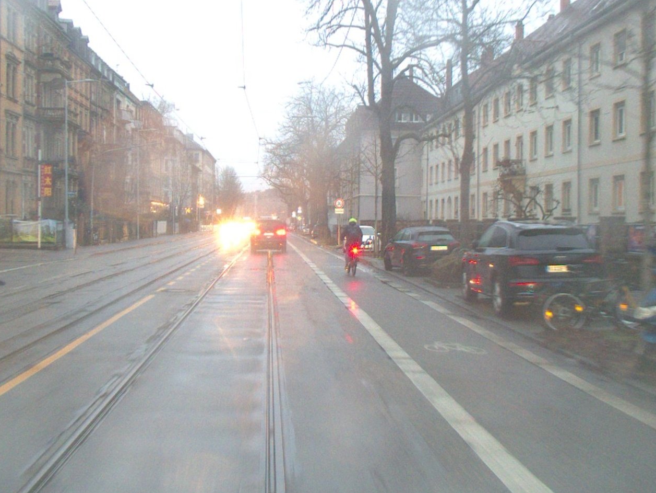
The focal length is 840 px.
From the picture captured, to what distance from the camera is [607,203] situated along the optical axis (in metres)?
38.1

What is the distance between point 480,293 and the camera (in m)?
18.1

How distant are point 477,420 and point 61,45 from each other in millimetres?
65756

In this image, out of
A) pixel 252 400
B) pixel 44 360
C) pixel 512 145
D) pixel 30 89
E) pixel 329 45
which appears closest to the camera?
pixel 252 400

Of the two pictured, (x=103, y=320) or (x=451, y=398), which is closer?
(x=451, y=398)

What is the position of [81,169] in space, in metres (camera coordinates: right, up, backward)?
(-22.40, 6.67, -75.40)

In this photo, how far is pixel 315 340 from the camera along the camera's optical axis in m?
11.2

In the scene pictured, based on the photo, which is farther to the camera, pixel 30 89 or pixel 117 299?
pixel 30 89

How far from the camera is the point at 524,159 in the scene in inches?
1985

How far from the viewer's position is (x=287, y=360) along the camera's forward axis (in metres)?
9.85

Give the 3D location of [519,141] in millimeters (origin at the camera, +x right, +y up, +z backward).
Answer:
(11611, 6032, -51581)

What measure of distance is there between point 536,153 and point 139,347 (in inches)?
1636

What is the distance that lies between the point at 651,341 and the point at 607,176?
3000cm

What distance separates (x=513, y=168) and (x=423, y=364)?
44.3m

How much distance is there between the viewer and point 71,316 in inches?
544

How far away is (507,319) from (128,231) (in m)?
53.2

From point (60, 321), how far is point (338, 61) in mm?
44184

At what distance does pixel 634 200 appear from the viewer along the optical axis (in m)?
35.5

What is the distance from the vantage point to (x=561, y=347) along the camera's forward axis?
13139 millimetres

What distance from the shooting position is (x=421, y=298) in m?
18.8

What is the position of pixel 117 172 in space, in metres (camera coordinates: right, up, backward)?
(-16.90, 5.66, -66.84)

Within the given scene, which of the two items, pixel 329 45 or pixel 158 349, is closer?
pixel 158 349

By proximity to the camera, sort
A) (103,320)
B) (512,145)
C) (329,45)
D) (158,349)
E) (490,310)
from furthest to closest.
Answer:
(512,145)
(329,45)
(490,310)
(103,320)
(158,349)
